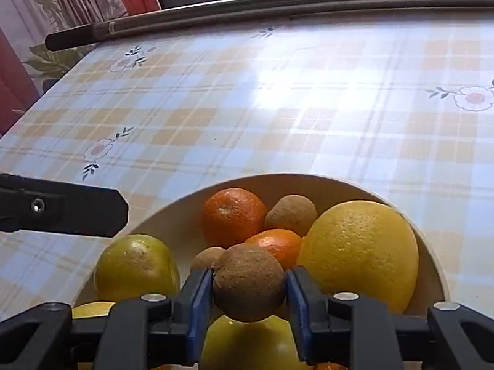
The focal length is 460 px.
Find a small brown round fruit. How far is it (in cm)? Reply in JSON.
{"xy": [247, 289], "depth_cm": 13.3}
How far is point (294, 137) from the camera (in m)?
0.330
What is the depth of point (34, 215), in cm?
13.3
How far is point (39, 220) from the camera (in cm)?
13.5
